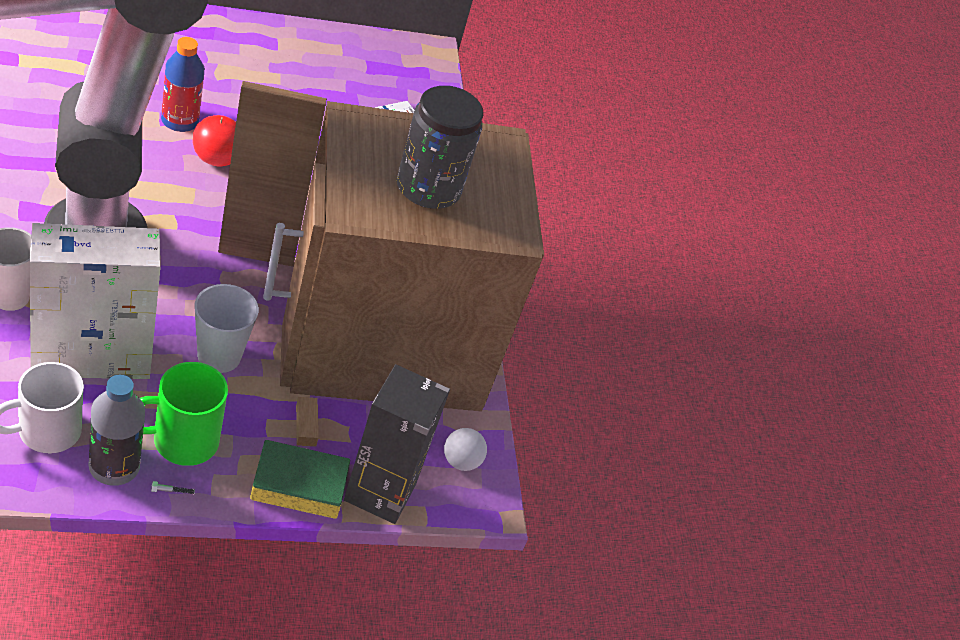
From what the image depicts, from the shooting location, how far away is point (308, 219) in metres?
1.684

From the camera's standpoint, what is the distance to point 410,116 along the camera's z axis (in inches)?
70.26

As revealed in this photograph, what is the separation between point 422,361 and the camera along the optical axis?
1.803 meters

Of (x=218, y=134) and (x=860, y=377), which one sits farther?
(x=860, y=377)

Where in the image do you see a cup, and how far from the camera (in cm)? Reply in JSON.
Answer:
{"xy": [223, 315], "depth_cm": 183.4}

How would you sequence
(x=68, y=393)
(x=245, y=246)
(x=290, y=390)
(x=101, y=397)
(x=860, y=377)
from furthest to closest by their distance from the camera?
(x=860, y=377)
(x=245, y=246)
(x=290, y=390)
(x=68, y=393)
(x=101, y=397)

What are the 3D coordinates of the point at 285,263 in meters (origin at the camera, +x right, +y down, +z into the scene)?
(-0.283, -0.082, 1.981)

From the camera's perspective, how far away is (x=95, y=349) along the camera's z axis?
5.684 feet

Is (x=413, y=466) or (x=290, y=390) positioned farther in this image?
(x=290, y=390)

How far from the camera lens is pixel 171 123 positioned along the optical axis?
2.109 metres

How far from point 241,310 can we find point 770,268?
1832 millimetres

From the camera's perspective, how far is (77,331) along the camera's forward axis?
1.701 meters

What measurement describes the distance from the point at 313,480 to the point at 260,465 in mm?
69

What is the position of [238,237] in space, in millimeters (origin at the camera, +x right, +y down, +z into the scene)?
(-345, -118, 1944)

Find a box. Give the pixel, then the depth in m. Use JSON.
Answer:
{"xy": [94, 298], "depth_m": 1.660}

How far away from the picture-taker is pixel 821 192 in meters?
3.580

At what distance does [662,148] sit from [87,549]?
6.047 feet

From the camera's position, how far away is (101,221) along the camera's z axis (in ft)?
6.047

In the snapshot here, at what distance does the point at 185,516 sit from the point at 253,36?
969mm
